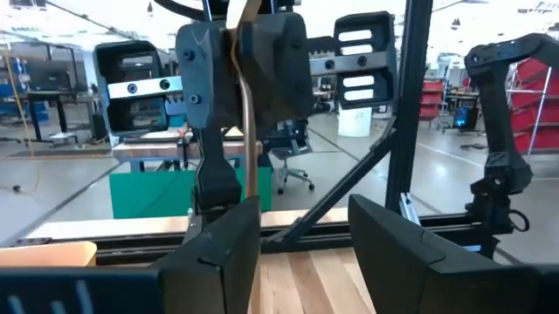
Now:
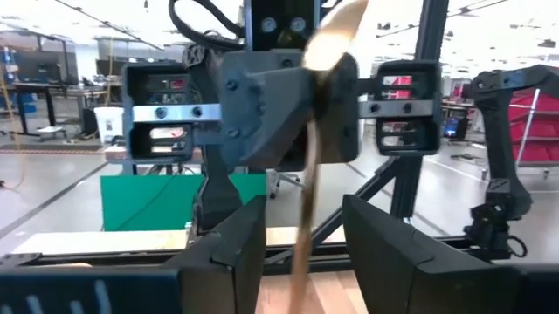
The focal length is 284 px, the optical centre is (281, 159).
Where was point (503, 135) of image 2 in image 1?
[499, 108]
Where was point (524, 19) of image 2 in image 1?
[533, 3]
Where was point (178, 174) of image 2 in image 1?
[184, 169]
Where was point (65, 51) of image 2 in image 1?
[73, 59]
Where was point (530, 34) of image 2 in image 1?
[540, 18]
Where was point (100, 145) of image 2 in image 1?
[110, 148]
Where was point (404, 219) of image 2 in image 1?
[402, 195]
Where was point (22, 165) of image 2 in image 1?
[36, 170]
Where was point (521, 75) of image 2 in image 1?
[514, 46]
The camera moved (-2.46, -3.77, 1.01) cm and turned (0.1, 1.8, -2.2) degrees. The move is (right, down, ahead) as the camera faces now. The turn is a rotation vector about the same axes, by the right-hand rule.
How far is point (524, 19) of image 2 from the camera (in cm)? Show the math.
Same point in image 1: (533, 3)
Lens distortion: small
Without the rotation = (533, 3) rotated by (-0.1, -1.8, 2.2) degrees = (523, 17)
Parallax in y = 17 - 19 = -2 px, too small to triangulate
Depth by eye ≈ 455.4 cm
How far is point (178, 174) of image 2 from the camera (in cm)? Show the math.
Same point in image 1: (184, 169)
Lens distortion: small
Without the rotation = (184, 169) rotated by (-0.1, -1.8, 2.2) degrees = (174, 166)
Parallax in y = 166 - 174 = -8 px, too small to triangulate
Depth by eye ≈ 144.2 cm
